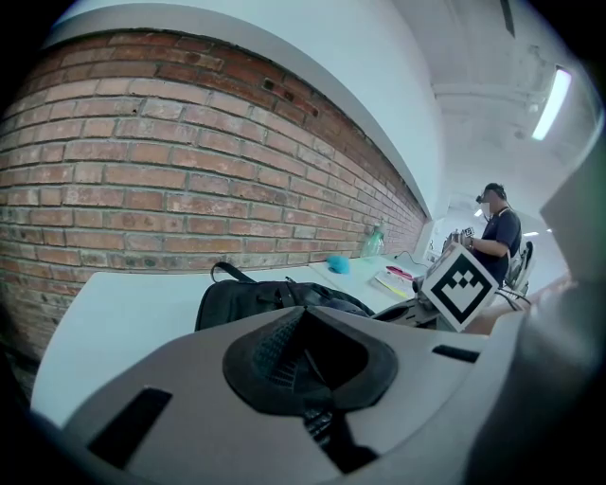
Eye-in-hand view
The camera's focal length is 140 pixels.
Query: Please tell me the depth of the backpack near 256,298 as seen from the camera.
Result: 22.6 centimetres
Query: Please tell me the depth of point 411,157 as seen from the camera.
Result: 69.5 centimetres
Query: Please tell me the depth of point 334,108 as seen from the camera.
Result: 46.0 centimetres
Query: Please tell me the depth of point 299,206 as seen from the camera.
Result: 53.7 centimetres
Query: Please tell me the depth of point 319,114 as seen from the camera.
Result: 43.9 centimetres
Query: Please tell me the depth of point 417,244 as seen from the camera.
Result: 234.6 centimetres
